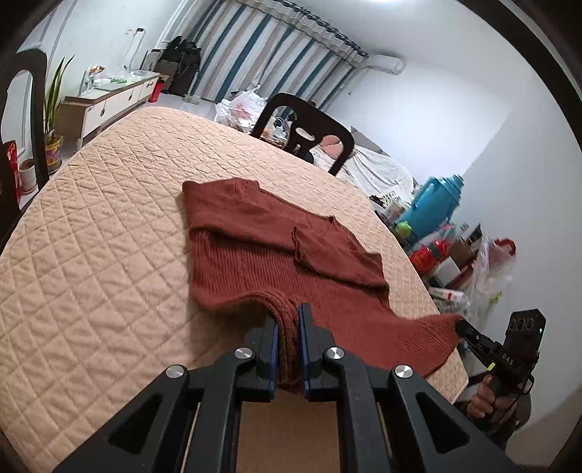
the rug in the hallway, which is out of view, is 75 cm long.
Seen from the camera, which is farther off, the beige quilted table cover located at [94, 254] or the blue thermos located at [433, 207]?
The blue thermos
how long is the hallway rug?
75 cm
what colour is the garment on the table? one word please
rust
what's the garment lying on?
a beige quilted table cover
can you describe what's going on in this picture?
a gripper is reaching over a covered table and seems to be holding part of a piece of clothing that's spread out there. another gripper on the right is near one of its sleeves, with a hand close by. behind the table there are chairs, a striped curtain, a white cabinet and some clutter.
